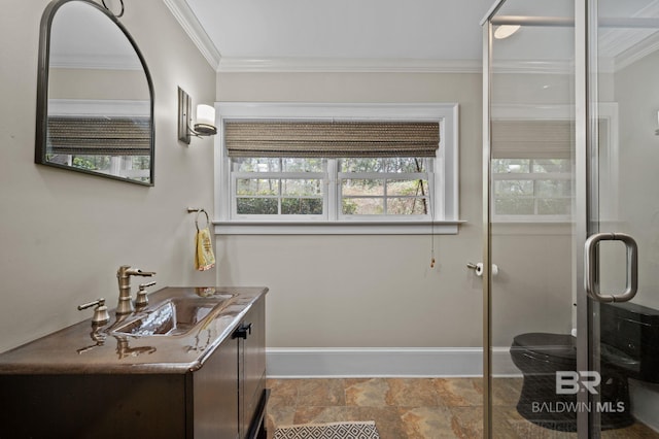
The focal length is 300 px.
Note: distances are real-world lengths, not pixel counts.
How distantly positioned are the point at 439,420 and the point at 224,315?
60.8 inches

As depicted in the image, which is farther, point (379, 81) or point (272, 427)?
point (379, 81)

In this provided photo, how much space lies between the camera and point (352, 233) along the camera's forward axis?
2.30 meters

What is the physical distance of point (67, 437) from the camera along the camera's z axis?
708 mm

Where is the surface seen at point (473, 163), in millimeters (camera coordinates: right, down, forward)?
(1105, -432, 2305)

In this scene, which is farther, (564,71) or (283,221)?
(283,221)

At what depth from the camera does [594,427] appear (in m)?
0.94

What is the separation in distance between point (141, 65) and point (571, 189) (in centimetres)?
180

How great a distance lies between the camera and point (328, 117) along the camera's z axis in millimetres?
2309

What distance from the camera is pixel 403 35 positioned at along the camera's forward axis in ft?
6.54

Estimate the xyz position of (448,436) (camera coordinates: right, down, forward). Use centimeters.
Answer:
(67, 122, 169)

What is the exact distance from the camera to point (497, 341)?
54.7 inches

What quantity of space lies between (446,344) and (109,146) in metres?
2.44

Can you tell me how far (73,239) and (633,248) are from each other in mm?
1757

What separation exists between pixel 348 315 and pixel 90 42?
6.88 ft

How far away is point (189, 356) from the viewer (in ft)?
2.46

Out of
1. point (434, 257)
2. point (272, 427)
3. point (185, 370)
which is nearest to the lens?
point (185, 370)

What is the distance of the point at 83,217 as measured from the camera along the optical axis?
106 cm

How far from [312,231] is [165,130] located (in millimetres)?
1170

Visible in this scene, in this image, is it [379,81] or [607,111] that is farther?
[379,81]

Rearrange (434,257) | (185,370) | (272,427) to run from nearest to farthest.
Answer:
(185,370)
(272,427)
(434,257)

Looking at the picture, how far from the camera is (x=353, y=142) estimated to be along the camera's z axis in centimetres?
229

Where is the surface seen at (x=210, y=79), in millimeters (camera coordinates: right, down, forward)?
(-875, -1026, 2203)
